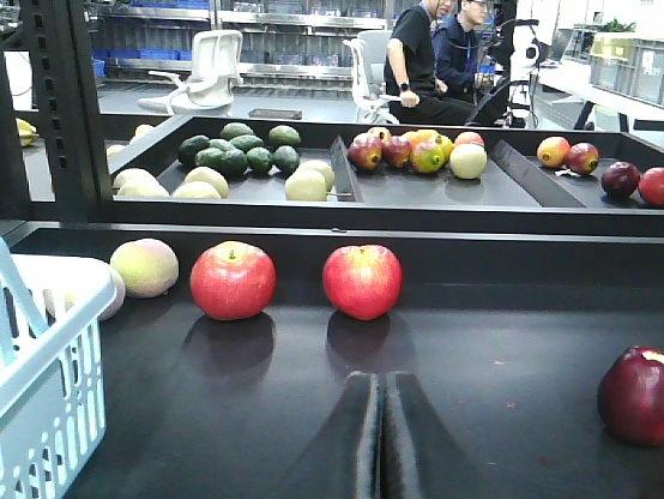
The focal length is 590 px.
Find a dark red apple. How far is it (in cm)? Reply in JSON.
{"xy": [643, 396], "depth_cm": 50.7}
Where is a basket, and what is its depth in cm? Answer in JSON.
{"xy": [52, 384], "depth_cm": 40.6}
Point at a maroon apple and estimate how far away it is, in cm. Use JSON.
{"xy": [662, 185], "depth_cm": 117.4}
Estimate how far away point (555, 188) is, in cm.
118.0
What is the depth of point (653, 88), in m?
2.139
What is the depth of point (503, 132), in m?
1.604
